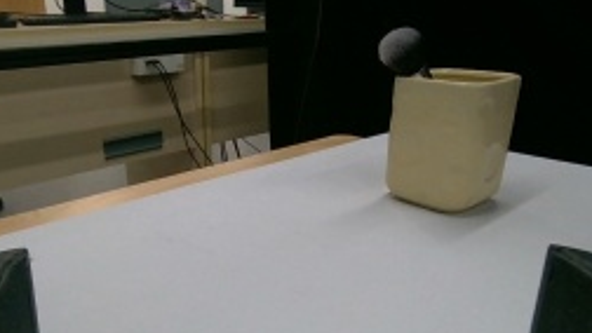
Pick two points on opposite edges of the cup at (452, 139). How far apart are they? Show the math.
True span ≈ 9.5 cm
Edges: (391, 134), (508, 145)
Apparent span = √((508 - 391)² + (145 - 134)²) = 118 px
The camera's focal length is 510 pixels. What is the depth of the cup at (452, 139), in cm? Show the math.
Distance from the camera = focal length · true span / apparent span = 510 · 9.5 / 118 = 41.1 cm
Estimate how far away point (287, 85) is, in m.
1.482
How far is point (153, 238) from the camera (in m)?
0.403
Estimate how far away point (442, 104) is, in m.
0.400
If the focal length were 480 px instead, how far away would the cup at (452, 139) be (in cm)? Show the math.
Distance from the camera = focal length · true span / apparent span = 480 · 9.5 / 118 = 38.6 cm
